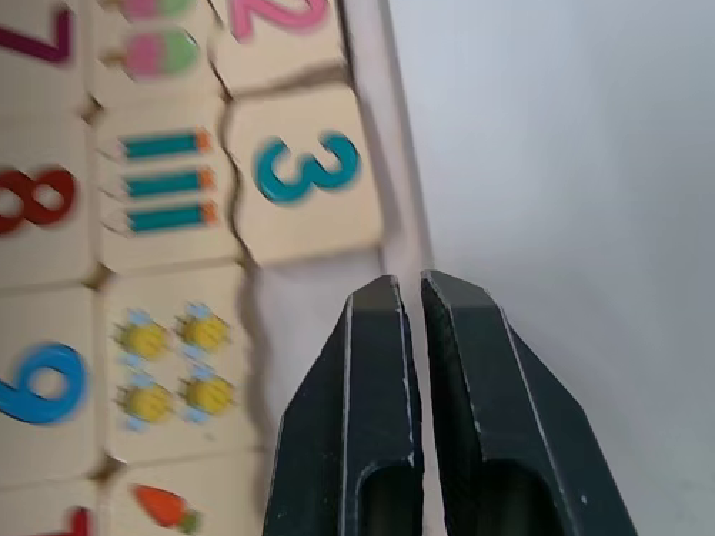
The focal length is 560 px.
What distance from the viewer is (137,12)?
122mm

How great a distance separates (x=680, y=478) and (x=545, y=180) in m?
0.065

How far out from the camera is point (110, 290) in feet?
0.358

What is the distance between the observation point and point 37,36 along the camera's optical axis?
120mm

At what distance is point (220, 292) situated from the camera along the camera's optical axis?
0.110m

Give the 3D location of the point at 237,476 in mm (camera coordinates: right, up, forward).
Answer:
(-22, -38, 103)

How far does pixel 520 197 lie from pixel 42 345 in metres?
0.100

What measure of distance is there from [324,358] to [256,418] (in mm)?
35

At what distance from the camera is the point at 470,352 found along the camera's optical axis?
73 mm

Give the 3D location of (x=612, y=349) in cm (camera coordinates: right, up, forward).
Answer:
(5.2, -1.7, 11.4)

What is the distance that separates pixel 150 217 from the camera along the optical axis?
112mm

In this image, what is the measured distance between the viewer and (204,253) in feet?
0.365

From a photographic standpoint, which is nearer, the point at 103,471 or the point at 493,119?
the point at 103,471

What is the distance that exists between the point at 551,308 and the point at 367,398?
0.062 metres

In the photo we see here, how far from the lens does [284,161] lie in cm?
11.6

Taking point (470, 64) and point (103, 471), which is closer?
point (103, 471)

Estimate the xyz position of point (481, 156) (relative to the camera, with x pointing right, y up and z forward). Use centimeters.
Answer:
(2.7, 2.4, 12.1)

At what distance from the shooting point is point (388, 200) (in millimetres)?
116

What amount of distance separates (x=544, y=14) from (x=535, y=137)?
31mm

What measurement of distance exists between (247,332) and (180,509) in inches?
1.32
